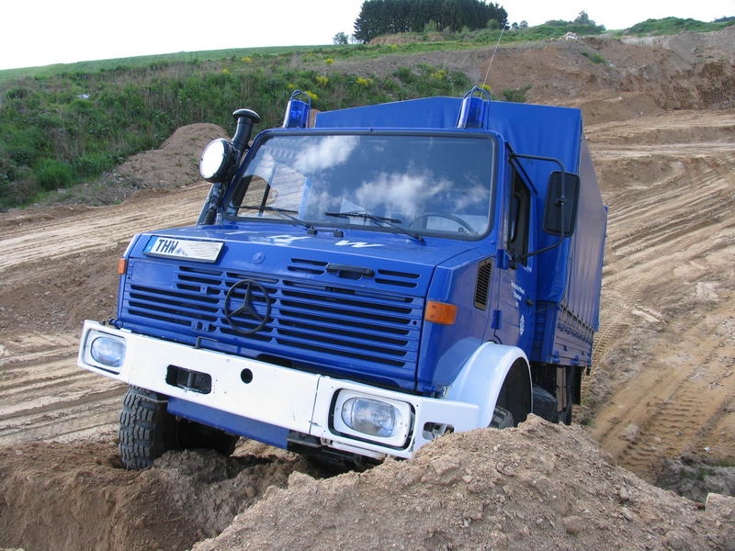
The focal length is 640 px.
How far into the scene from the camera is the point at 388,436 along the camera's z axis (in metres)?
2.92

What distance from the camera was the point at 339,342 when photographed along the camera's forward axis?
3.12 m

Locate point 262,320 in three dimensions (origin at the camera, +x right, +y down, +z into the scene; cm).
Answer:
(-54, 23, 325)

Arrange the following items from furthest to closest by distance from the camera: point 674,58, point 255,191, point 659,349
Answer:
1. point 674,58
2. point 659,349
3. point 255,191

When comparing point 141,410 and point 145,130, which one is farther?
point 145,130

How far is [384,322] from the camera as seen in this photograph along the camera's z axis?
120 inches

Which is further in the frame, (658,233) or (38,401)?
(658,233)

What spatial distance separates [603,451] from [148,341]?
251 cm

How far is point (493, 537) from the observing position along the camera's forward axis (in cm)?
241

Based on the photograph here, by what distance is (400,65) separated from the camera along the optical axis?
3025 cm

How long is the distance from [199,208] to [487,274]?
11187mm

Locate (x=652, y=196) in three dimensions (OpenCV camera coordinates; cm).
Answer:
(710, -196, 1582)

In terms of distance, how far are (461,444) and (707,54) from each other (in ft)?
116

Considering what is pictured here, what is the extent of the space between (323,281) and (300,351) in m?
0.37

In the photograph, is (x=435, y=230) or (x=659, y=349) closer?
(x=435, y=230)

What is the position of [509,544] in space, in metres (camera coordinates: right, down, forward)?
(0.54, 1.02, 2.41)

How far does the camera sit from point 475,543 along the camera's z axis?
239cm

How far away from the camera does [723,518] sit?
2896 mm

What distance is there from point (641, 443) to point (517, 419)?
275 centimetres

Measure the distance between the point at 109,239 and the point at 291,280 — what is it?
30.8 ft

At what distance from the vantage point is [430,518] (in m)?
2.48

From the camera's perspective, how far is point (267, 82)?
23141 mm

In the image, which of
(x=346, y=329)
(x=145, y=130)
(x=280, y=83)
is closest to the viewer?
(x=346, y=329)
